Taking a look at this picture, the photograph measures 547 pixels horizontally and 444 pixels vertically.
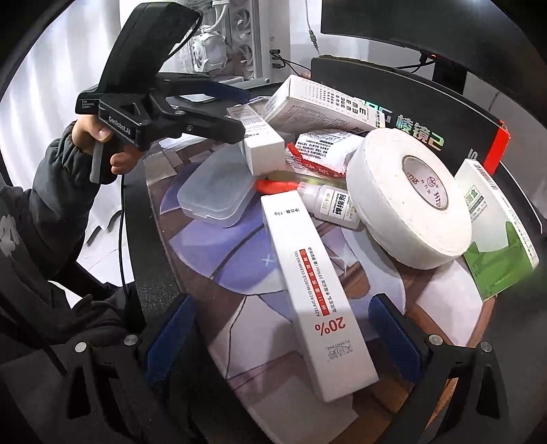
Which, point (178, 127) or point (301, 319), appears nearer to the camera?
point (301, 319)

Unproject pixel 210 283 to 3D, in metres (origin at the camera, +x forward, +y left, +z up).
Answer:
(0.133, 0.049, -0.032)

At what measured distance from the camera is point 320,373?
0.258 ft

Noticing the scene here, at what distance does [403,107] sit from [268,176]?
0.489 feet

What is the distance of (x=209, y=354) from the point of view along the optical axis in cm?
10.4

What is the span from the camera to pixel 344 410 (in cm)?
8.1

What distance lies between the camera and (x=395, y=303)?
0.383ft

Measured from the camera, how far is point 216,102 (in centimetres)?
39.4

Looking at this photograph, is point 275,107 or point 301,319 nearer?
point 301,319

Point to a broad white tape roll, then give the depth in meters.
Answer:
(409,200), 0.095 meters

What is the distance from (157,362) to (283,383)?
0.067 meters

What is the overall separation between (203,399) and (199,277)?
83 millimetres

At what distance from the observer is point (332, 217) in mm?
149

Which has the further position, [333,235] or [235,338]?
[333,235]

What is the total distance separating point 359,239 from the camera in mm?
147

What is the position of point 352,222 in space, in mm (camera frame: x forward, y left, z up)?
(144, -50, 10)

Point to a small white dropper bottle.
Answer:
(332, 203)

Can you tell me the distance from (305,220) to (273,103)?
0.114 m

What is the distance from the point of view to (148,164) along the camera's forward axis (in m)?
0.236

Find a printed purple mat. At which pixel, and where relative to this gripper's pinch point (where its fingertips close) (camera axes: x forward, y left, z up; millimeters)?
[239,246], offset (20, 32, 29)

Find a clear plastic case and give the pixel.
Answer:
(215, 195)
